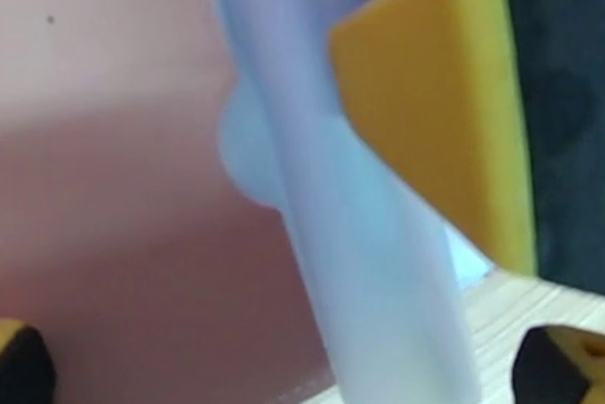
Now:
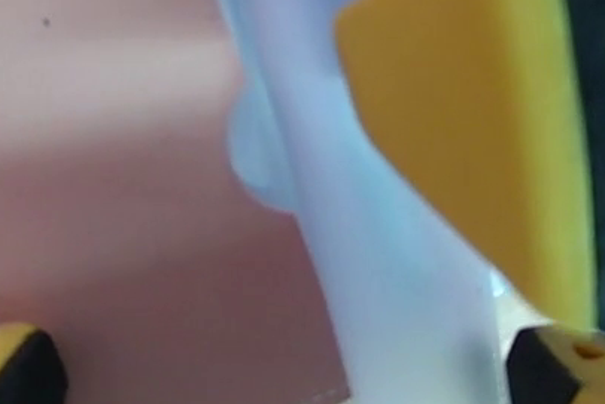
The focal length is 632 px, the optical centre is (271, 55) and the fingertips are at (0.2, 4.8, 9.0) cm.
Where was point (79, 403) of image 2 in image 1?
[68, 397]
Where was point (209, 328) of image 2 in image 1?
[190, 322]
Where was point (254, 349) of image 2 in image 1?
[234, 342]
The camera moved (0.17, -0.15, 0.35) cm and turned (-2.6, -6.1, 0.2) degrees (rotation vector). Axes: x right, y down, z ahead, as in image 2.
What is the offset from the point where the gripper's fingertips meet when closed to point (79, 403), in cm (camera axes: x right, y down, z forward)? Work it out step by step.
Match in image 1: (68, 397)
Lens distortion: too large to triangulate
Estimated depth ≈ 9.6 cm
Right of the camera ≈ -3.5 cm
Down from the camera ≈ 6.3 cm
From the fingertips = (right, down, depth) - fingertips = (-3.5, 6.3, 9.6) - (0.2, 4.8, 9.0) = (-3.7, 1.5, 0.6) cm
Is that point where the fingertips would close? maybe
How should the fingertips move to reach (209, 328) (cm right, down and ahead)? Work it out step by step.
Match in image 1: (190, 322)
Lens distortion: too large to triangulate
Estimated depth ≈ 10.4 cm
Right of the camera ≈ -1.1 cm
Down from the camera ≈ 4.9 cm
From the fingertips = (right, down, depth) - fingertips = (-1.1, 4.9, 10.4) - (0.2, 4.8, 9.0) = (-1.3, 0.1, 1.4) cm
Is that point where the fingertips would close? maybe
